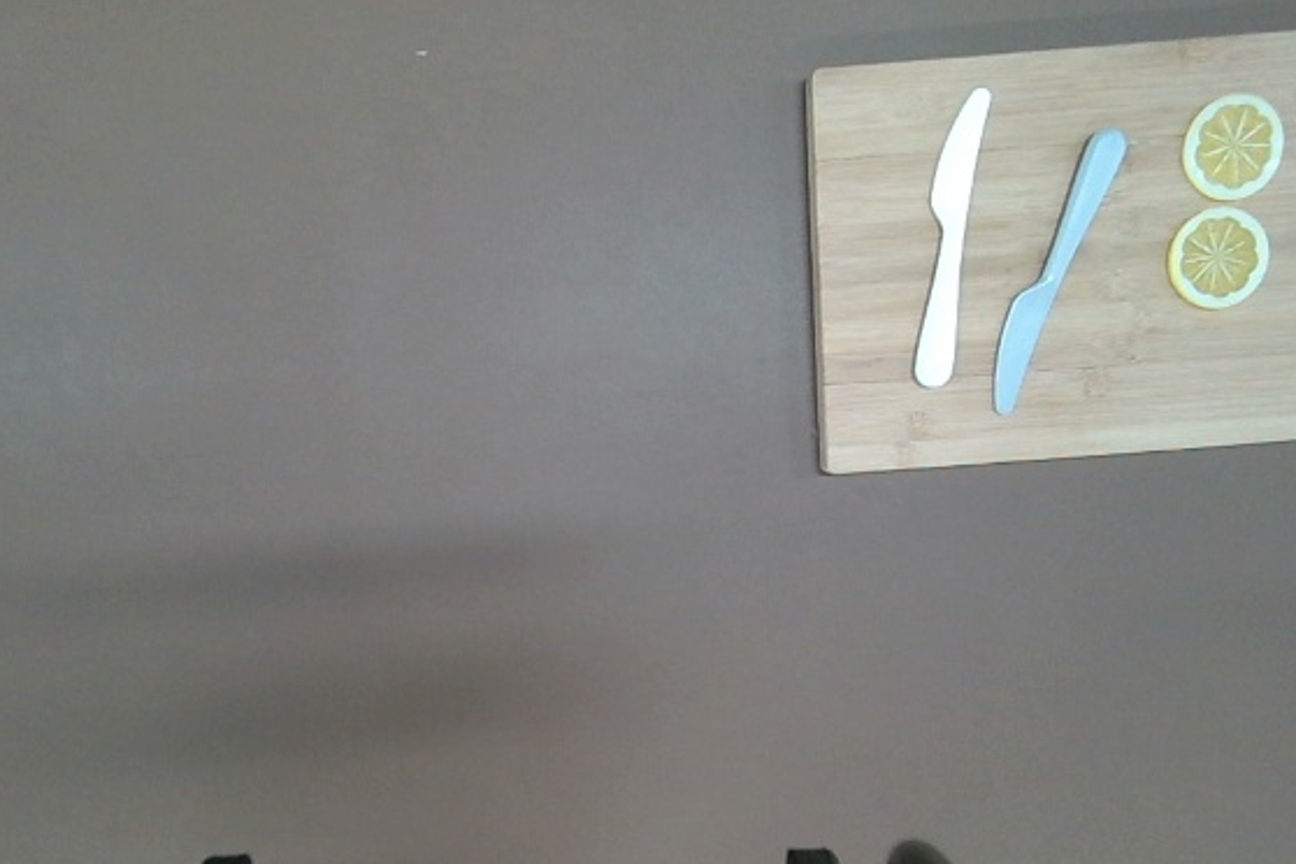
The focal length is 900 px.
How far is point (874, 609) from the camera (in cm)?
58.3
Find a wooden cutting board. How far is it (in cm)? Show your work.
Location: (1134, 372)
Edge pixels: (1054, 51), (1084, 454)
Size in the image = sqrt((1084 - 1054)**2 + (454 - 51)**2) = 404 px
True size ~ 24.1 cm
Distance from the camera = focal length * true size / size in the image = 900 * 24.1 / 404 = 53.7 cm
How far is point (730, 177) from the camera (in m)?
0.545
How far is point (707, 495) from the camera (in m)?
0.573
